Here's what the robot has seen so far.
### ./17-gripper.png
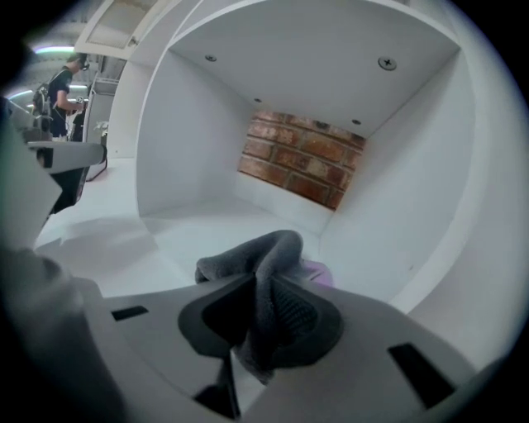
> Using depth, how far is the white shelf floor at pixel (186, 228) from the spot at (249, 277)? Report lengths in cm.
about 13.8 centimetres
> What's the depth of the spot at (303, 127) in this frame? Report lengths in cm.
about 29.5 centimetres
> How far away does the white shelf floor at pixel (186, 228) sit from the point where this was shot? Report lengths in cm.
about 17.6 centimetres
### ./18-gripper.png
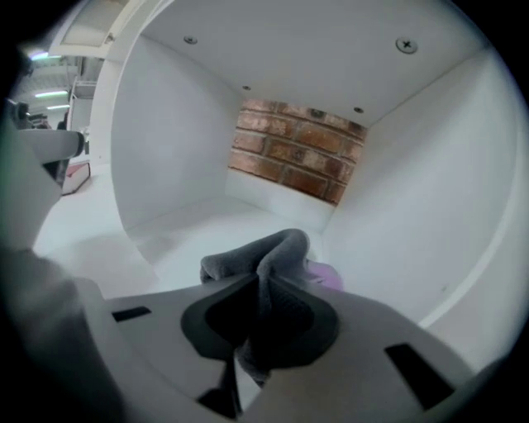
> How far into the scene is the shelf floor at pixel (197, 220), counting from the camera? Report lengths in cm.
about 19.4 centimetres
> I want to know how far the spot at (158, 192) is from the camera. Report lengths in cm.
about 15.1 centimetres
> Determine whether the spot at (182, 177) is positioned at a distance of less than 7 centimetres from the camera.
no
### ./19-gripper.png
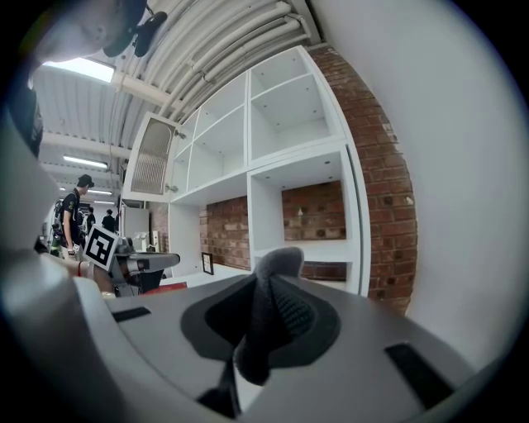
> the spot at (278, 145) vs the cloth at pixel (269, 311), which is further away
the spot at (278, 145)
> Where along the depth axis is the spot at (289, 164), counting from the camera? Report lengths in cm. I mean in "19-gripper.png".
about 31.2 centimetres
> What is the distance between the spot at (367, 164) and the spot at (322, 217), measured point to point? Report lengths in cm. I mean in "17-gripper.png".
about 14.2 centimetres
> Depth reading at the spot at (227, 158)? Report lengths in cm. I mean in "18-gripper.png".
about 26.7 centimetres
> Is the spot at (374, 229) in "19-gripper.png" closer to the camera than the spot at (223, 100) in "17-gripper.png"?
no
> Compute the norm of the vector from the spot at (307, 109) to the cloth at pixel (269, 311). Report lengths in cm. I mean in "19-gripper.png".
about 68.8 centimetres
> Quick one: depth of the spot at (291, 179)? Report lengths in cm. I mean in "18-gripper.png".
about 32.8 centimetres
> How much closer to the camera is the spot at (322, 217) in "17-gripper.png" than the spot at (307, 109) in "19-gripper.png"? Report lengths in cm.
19.4 centimetres
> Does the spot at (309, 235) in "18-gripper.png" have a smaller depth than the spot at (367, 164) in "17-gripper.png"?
no
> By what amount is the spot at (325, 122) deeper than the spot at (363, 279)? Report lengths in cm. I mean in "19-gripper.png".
about 28.1 centimetres
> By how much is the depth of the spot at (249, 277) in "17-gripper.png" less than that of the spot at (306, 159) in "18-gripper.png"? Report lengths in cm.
19.8 centimetres
